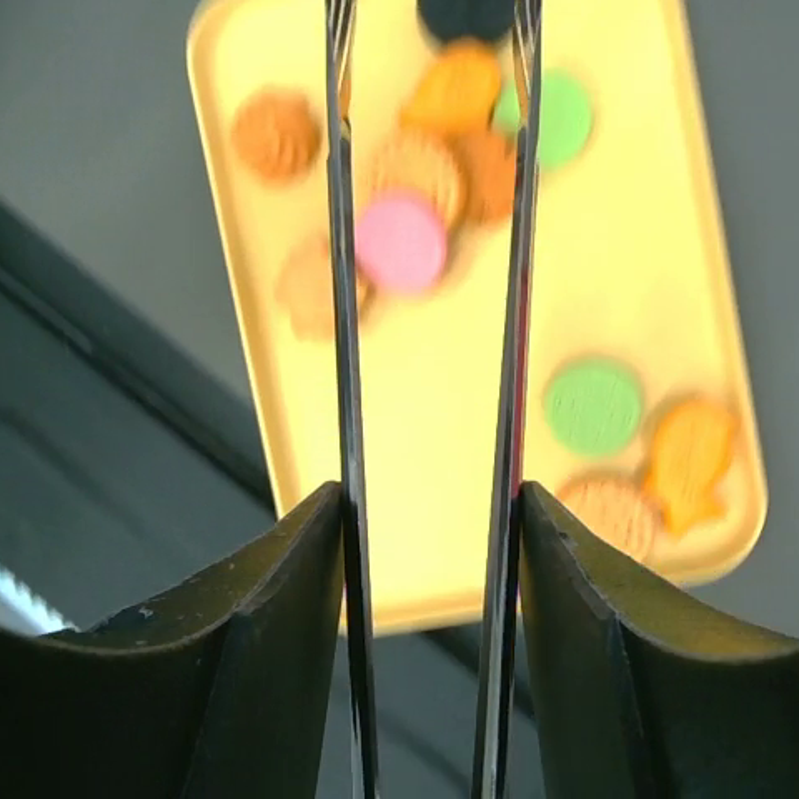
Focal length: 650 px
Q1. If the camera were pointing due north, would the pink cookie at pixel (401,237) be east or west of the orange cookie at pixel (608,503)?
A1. west

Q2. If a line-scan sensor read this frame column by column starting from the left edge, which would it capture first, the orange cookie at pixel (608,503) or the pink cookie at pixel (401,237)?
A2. the pink cookie

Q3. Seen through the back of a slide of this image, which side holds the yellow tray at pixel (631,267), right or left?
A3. left

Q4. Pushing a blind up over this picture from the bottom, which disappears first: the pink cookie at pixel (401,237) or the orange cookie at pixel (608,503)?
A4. the orange cookie

